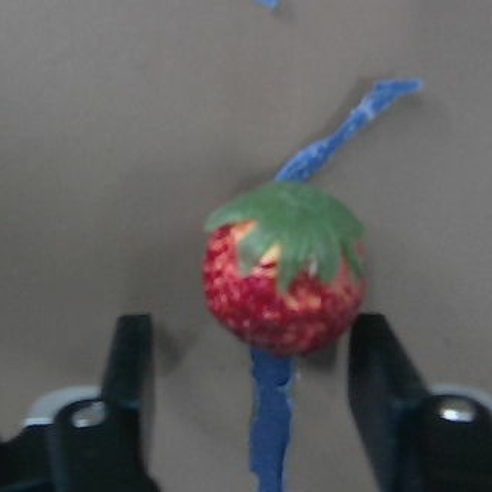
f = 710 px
> Any idea how wide the red strawberry is (centimetres)?
~2.9 centimetres
